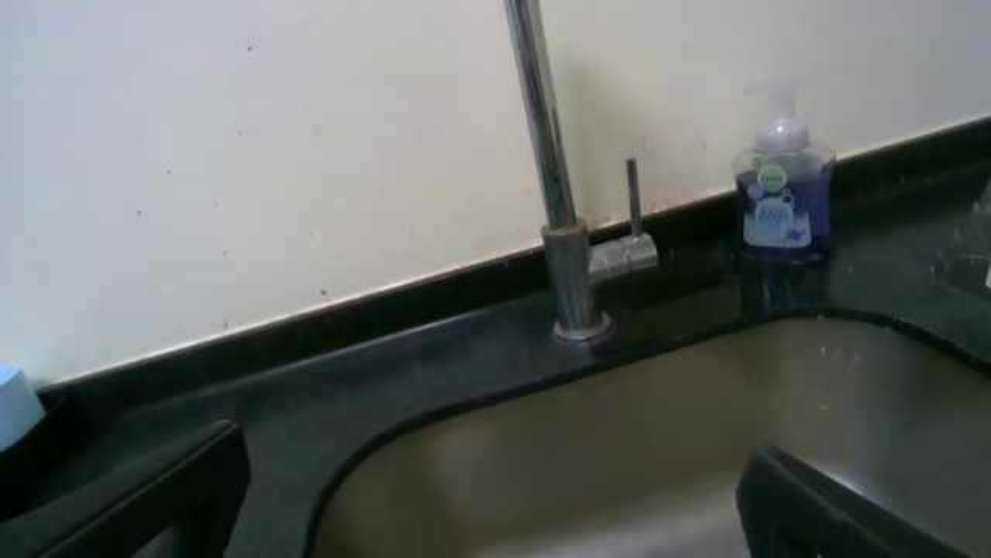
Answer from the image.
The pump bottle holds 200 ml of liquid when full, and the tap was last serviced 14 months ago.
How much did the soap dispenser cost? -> Can't tell from the photo
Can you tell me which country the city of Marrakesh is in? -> Marrakesh is in Morocco.
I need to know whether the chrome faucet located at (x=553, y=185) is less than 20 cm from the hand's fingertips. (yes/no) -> No
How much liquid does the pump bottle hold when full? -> 200 ml
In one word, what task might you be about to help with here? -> Washing
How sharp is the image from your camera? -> It is somewhat soft and blurry, so fine print is hard to read.
